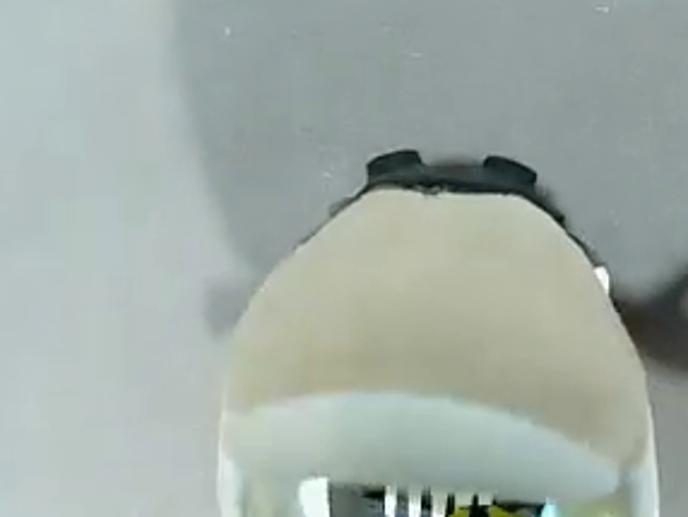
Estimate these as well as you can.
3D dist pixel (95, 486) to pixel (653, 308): 9.0in
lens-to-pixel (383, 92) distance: 6.0in
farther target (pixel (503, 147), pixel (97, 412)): pixel (97, 412)
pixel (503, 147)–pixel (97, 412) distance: 7.0in
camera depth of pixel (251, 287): 6.5in
